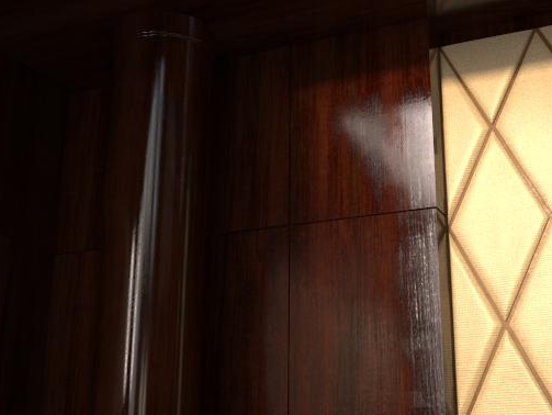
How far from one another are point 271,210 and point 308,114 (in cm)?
33

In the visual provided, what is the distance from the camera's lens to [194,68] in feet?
9.68

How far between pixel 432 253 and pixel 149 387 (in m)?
0.86

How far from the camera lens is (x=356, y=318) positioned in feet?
9.15

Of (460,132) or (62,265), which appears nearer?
(460,132)

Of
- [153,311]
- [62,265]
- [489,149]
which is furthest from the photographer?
[62,265]

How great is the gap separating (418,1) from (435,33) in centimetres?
18

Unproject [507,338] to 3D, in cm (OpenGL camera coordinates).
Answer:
(63, -36, -268)

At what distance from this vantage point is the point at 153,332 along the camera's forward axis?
8.74 ft

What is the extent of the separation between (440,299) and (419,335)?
4.5 inches

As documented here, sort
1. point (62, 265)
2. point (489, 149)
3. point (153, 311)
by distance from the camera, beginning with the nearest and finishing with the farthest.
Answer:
point (153, 311) < point (489, 149) < point (62, 265)

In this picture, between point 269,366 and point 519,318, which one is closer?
point 519,318

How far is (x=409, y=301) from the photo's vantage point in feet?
8.97

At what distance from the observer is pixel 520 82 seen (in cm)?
287

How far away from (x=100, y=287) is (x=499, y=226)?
1149mm

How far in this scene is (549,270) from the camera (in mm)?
2686

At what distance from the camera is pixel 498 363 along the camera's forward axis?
2.67m

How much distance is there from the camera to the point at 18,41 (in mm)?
3145

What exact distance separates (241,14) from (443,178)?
788 millimetres

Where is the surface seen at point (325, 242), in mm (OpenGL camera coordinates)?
(146, -102, -2899)

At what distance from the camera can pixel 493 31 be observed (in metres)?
3.00

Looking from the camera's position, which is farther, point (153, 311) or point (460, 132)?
point (460, 132)

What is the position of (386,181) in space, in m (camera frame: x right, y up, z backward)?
(0.33, 0.08, -2.87)
